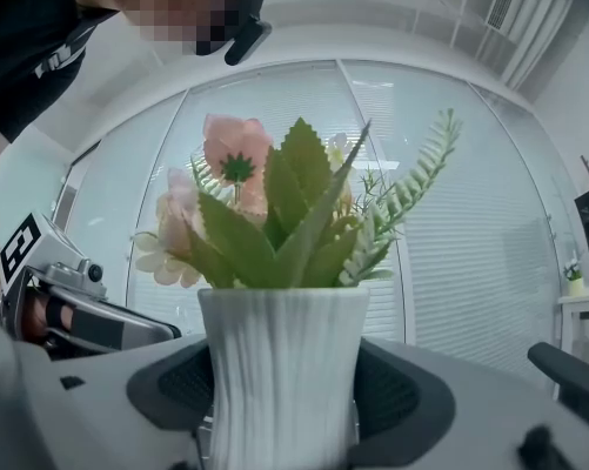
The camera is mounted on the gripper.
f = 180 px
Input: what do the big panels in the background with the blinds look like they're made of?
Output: glass, it looks like
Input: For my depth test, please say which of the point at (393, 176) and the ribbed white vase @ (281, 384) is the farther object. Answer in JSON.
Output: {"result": "point at (393, 176)"}
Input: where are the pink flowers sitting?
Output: the pink flowers are in the white ribbed vase, along with some green leaves.
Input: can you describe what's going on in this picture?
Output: a gripper's dark jaws are on either side of a white container holding pink and pale flowers and green leaves. behind it is a bright room with tall panels and blinds. a person in a dark top leans in at the upper left, and there's a device with a black and white square marker on the left.
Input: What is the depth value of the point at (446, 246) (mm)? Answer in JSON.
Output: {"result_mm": 525}
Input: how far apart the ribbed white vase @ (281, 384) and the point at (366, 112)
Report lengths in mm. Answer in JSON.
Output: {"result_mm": 999}
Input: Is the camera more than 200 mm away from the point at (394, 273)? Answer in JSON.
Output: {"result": true}
